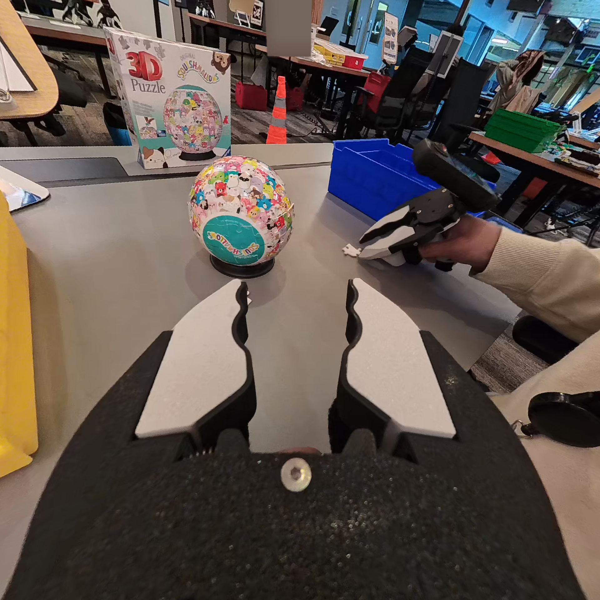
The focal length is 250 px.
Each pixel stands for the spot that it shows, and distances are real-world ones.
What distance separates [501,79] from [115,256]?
363.5 cm

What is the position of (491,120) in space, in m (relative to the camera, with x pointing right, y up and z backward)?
(1.040, 0.974, -1.368)

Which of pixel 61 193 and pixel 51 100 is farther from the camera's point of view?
pixel 61 193

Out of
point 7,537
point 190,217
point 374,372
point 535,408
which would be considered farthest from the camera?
point 190,217

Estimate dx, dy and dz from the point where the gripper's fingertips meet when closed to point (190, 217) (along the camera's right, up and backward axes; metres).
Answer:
(-0.122, 0.083, -0.141)

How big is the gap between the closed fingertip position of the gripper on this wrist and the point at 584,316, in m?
0.374

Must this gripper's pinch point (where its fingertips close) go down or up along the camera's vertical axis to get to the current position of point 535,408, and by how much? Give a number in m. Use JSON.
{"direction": "down", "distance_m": 0.102}

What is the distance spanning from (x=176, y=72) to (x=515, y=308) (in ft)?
2.284

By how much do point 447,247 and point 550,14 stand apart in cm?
810.5

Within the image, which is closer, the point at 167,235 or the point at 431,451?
the point at 431,451

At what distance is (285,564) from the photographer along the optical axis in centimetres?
3.9

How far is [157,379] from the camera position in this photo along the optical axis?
2.85 inches

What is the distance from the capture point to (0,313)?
0.177 metres

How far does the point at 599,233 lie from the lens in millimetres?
2777

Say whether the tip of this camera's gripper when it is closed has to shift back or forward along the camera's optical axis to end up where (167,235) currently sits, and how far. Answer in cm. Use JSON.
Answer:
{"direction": "forward", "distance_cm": 23.0}

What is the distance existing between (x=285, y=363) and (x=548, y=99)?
707.1 cm

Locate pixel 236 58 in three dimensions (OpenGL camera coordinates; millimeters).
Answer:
(-1041, 3964, -4139)

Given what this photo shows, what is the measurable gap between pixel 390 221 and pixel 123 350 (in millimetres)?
389

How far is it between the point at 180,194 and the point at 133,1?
5.952 meters

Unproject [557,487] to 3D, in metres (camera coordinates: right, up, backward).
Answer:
(0.202, -0.147, -0.197)

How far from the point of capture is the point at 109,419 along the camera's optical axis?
0.205 ft

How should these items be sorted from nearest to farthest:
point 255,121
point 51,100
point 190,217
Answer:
point 190,217 → point 51,100 → point 255,121

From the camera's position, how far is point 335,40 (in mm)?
4855

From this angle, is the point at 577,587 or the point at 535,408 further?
the point at 535,408

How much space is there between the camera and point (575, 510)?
0.606 feet

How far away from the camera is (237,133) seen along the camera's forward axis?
2.950 m

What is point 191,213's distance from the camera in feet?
0.923
